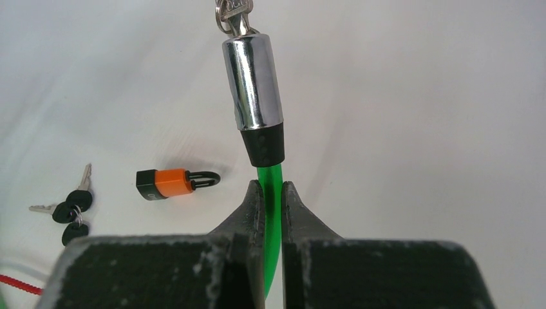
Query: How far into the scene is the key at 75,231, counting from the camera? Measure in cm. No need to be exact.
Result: It's roughly 27 cm from the lens.
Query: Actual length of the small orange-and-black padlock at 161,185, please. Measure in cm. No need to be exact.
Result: I'd guess 7 cm.
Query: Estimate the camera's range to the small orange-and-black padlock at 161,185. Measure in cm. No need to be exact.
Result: It's 25 cm away.
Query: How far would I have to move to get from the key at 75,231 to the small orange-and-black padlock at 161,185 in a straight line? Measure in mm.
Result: I get 108 mm.
